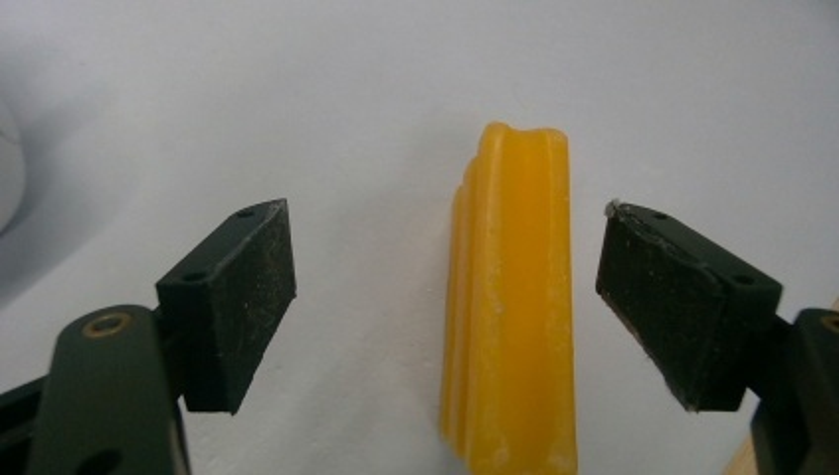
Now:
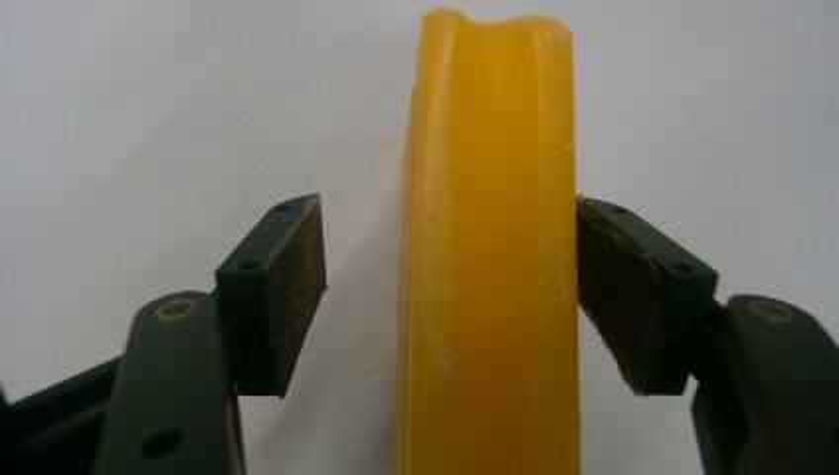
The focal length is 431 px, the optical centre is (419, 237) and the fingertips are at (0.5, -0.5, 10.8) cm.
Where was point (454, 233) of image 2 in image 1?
[500, 244]
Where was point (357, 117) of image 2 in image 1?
[420, 180]
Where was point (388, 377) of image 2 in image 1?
[436, 363]
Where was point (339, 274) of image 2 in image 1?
[402, 287]
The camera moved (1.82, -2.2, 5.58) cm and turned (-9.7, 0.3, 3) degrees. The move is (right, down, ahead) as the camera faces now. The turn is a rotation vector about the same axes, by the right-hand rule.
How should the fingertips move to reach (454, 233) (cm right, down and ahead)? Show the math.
Same point in image 1: (500, 244)
Lens distortion: small
With the camera's turn undone = (500, 244) rotated by (9.7, -0.3, -3) degrees = (497, 166)
Disparity in y = 166 - 233 = -67 px
Pixels from centre = 166 - 237 = -71 px
Depth = (focal length * move down - pixels from centre * move ahead) / disparity = (431 * (-2.2) - (-71) * 5.58) / (-67) = (-948.2 - (-396.18)) / (-67) = -552.02 / (-67) = 8.2 cm
Right of the camera = (x - centre x) * depth / focal length = (454 - 419) * 8.2 / 431 = 0.7 cm
Down from the camera = (y - centre y) * depth / focal length = (233 - 237) * 8.2 / 431 = -0.1 cm
From the fingertips = (right, down, depth) - fingertips = (0.7, -0.1, 8.2) - (0.5, -0.5, 10.8) = (0.2, 0.4, -2.6) cm
Between the fingers? maybe
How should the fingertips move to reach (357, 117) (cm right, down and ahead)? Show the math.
Same point in image 1: (420, 180)
Lens distortion: small
With the camera's turn undone = (420, 180) rotated by (9.7, -0.3, -3) degrees = (413, 103)
Disparity in x = 413 - 357 = 56 px
Pixels from centre = 413 - 419 = -6 px
Depth = (focal length * move right - pixels from centre * move ahead) / disparity = (431 * 1.82 - (-6) * 5.58) / 56 = (784.42 - (-33.48)) / 56 = 817.9 / 56 = 14.6 cm
Right of the camera = (x - centre x) * depth / focal length = (357 - 419) * 14.6 / 431 = -2.1 cm
Down from the camera = (y - centre y) * depth / focal length = (117 - 237) * 14.6 / 431 = -4.1 cm
From the fingertips = (right, down, depth) - fingertips = (-2.1, -4.1, 14.6) - (0.5, -0.5, 10.8) = (-2.6, -3.6, 3.8) cm
Between the fingers? no
